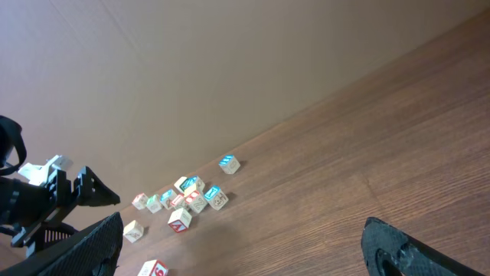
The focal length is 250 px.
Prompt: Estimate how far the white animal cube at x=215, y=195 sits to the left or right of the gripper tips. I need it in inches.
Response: left: 2.0 inches

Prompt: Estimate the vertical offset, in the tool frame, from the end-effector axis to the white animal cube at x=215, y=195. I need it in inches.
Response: down: 8.6 inches

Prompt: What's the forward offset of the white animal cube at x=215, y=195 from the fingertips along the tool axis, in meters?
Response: about 0.301 meters

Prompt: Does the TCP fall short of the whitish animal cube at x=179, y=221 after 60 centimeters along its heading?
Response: no

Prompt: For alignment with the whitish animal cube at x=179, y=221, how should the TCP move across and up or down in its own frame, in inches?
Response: left: 4.7 inches, then down: 10.4 inches

